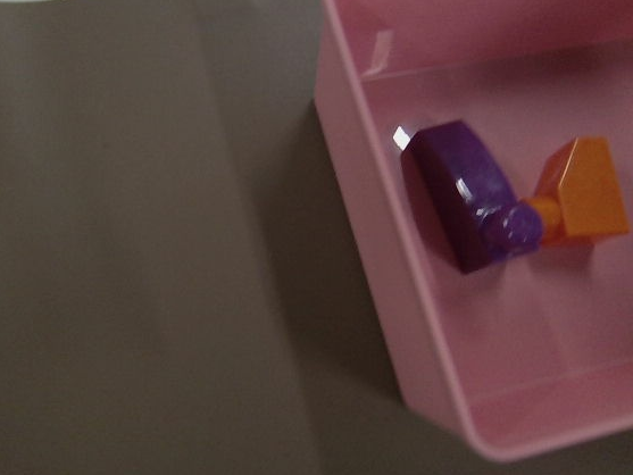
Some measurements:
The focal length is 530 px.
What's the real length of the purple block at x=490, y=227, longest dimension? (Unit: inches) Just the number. 3.4
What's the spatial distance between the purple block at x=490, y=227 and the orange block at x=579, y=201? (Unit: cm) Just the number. 6.0
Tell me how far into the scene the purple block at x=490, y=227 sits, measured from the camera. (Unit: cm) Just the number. 29.9
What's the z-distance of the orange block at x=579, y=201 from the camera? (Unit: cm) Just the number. 31.0
